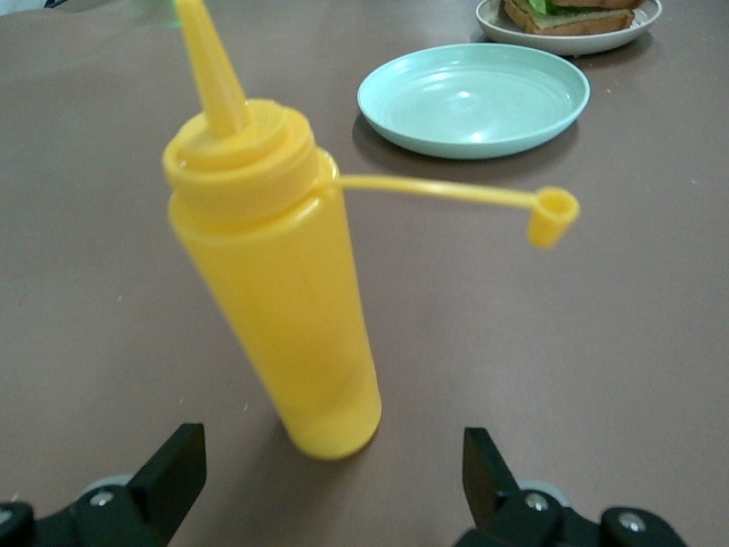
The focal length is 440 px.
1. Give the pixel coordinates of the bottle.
(276, 286)
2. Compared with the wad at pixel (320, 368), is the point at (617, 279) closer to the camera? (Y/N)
Not in the image.
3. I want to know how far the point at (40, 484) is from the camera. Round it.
21 cm.
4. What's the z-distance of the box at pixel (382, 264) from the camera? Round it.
Can't see any box.
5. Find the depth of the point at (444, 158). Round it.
36 cm.
